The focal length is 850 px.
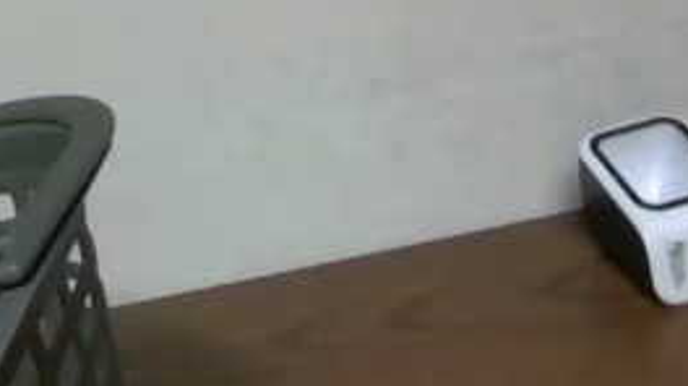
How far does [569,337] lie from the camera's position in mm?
589

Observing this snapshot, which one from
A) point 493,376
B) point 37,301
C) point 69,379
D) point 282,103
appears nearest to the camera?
point 37,301

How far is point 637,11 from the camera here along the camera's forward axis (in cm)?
66.7

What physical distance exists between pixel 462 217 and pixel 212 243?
0.207m

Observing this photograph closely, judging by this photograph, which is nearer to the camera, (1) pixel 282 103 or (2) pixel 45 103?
(2) pixel 45 103

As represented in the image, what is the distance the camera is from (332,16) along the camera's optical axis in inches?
25.05

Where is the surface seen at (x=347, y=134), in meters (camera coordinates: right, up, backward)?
(0.001, 0.047, -0.677)

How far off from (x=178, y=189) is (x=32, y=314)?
45.5 centimetres

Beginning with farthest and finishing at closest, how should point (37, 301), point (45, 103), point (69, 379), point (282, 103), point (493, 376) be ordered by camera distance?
point (282, 103) → point (493, 376) → point (45, 103) → point (69, 379) → point (37, 301)

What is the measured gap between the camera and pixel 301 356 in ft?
2.016

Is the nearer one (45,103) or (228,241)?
(45,103)

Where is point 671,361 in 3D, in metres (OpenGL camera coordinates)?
(0.194, -0.101, -0.555)

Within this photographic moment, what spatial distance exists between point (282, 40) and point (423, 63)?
109 millimetres

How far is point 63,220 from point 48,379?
0.053m

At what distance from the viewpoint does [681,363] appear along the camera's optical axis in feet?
1.810

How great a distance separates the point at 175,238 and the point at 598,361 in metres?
0.331

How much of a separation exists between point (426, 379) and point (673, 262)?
0.571 ft

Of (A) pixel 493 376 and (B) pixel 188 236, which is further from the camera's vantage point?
(B) pixel 188 236

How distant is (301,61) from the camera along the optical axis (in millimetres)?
648

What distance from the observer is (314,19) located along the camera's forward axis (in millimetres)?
635

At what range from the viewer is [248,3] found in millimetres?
625

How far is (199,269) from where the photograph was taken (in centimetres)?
71.1

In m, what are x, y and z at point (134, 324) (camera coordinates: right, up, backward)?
(-0.173, -0.108, -0.684)
